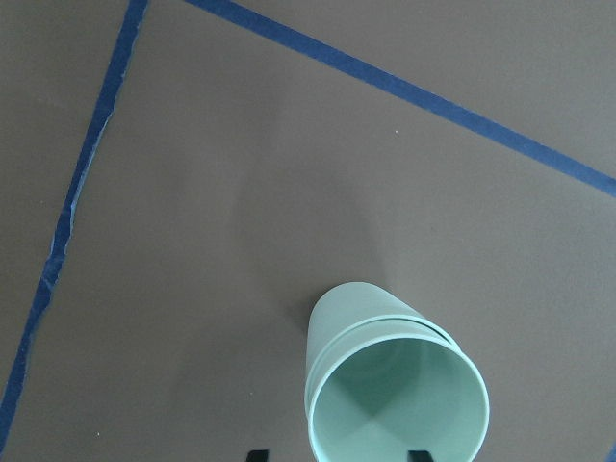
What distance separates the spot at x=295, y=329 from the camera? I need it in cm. 27.3 centimeters.
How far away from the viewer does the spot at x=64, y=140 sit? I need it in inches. 9.5 inches.
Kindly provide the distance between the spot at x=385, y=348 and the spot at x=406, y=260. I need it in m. 0.054 meters.
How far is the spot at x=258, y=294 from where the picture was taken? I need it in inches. 10.5 inches.
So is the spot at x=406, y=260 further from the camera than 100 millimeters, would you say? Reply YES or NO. YES.
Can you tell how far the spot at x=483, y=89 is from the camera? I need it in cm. 25.5 centimeters.
